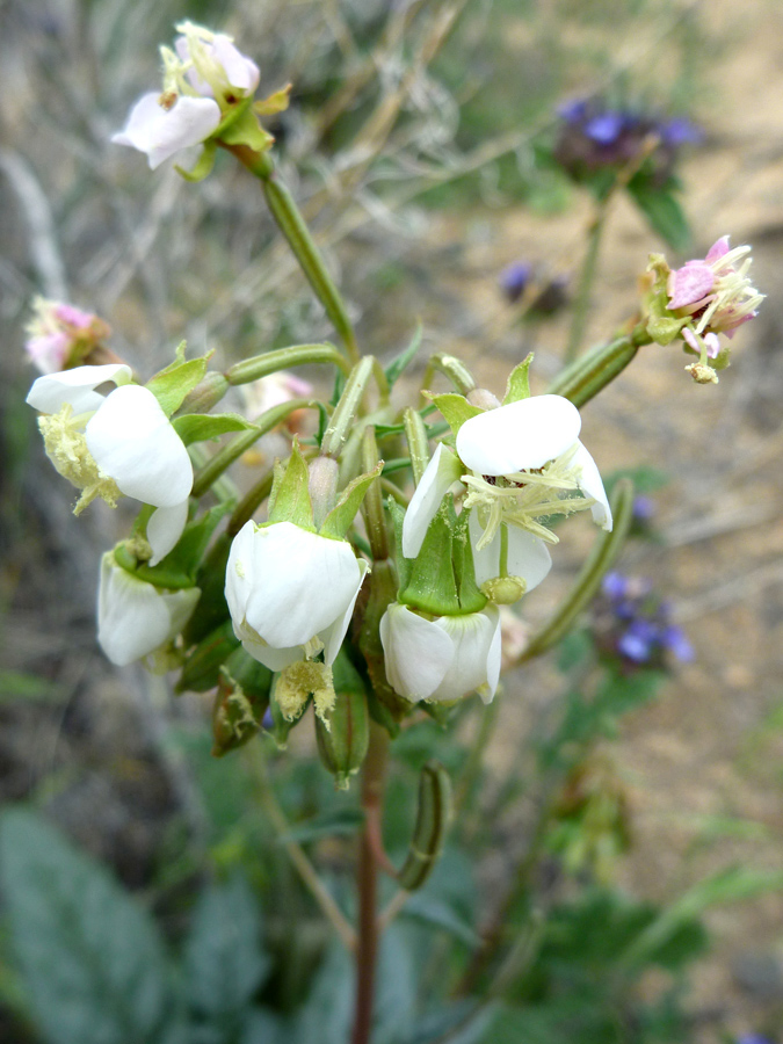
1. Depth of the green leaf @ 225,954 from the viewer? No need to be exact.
~0.18 metres
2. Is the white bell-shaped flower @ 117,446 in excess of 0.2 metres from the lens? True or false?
false
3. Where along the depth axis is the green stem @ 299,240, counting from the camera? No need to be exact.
~0.10 metres
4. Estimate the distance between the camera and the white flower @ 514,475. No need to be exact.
~0.08 metres
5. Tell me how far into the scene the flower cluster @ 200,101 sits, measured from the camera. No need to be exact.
~0.09 metres
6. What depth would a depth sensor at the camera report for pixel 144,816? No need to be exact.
~0.24 metres
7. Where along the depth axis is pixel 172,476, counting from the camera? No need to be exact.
~0.08 metres
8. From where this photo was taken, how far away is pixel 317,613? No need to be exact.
~0.08 metres
